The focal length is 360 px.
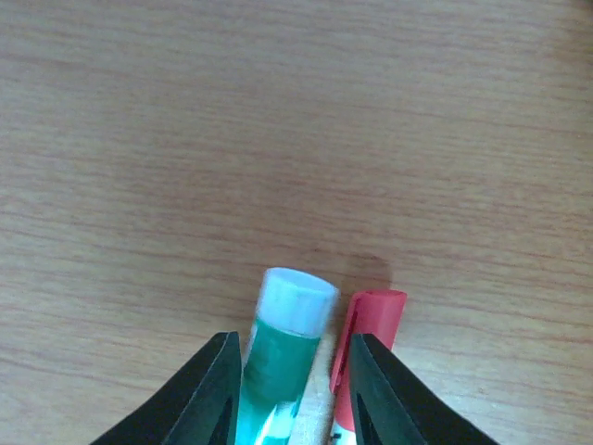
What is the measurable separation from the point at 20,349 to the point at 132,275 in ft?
0.14

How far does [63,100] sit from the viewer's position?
108mm

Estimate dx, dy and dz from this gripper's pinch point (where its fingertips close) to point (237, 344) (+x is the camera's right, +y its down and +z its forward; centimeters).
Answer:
(-1.5, -0.3, 0.1)

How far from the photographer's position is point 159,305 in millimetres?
112

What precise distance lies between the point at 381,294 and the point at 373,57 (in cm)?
6.8

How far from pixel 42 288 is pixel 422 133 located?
0.413ft

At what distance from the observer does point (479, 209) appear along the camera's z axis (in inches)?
4.24

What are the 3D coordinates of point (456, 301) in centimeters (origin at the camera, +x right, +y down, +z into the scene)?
(5.0, 2.4, 11.0)

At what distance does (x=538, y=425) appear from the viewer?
11.2 cm

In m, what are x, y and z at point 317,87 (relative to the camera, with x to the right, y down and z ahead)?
(0.007, -0.040, 0.106)

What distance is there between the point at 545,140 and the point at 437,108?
33mm

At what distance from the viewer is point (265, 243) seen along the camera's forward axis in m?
0.11

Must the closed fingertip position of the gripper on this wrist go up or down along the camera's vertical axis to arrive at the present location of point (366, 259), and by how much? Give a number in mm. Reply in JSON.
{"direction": "up", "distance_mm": 24}

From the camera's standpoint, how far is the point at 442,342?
111 millimetres

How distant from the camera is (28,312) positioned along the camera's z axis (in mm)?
113

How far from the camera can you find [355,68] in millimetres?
106

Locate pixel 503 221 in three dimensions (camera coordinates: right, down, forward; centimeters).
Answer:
(6.3, -0.1, 10.8)

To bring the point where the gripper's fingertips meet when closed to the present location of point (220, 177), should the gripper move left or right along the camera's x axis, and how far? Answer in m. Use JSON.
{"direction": "left", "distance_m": 0.022}

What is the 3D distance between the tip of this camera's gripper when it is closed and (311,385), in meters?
0.02

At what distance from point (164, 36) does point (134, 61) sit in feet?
0.04

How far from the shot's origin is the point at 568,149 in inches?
4.17

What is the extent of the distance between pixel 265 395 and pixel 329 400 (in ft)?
0.10
